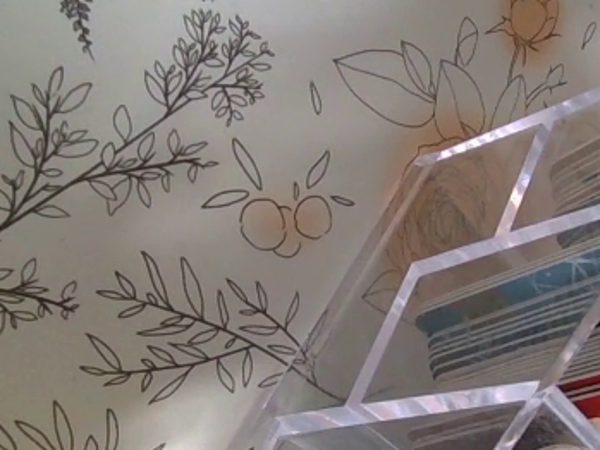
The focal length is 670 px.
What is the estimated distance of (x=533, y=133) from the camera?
0.121 metres

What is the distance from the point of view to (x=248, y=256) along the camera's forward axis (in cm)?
11.8

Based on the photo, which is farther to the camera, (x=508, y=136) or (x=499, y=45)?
(x=499, y=45)

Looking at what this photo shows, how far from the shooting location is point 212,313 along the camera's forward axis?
0.114 meters

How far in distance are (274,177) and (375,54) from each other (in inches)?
1.35

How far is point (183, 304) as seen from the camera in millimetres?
111

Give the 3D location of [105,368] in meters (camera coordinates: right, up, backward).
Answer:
(-0.030, -0.022, -0.104)

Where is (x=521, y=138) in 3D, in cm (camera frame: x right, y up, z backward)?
(4.1, 1.6, -12.3)

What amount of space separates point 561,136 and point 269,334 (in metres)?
0.061

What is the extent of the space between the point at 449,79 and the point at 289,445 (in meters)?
0.083

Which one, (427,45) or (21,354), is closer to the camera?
(21,354)

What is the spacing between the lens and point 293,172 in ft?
0.405

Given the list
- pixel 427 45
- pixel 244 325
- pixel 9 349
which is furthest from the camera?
pixel 427 45

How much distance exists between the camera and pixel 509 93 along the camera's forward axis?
15.5 cm

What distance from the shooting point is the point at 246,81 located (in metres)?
0.119

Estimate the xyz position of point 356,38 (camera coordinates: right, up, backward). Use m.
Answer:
(0.011, 0.035, -0.132)

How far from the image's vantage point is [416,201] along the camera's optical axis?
5.26 inches

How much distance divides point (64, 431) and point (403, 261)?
64 mm

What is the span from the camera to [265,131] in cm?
12.1

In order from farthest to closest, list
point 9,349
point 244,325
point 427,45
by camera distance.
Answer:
point 427,45 > point 244,325 > point 9,349

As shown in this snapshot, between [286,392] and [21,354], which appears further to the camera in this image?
[286,392]

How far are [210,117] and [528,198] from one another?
54mm
